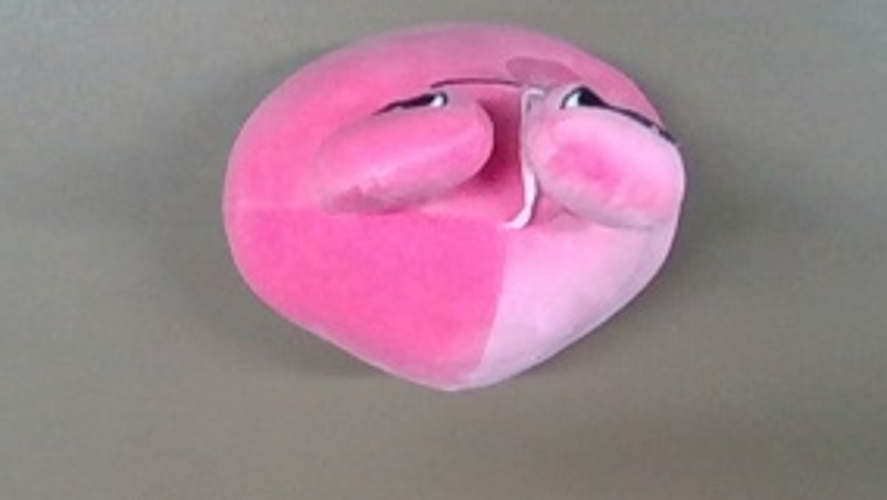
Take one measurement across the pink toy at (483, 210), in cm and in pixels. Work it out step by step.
Actual size ≈ 16.7 cm
Opposite edges: (263, 100), (640, 289)
Apparent size = √((640 - 263)² + (289 - 100)²) = 422 px
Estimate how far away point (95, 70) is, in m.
0.56
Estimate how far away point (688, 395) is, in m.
0.59
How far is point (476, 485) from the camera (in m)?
0.60
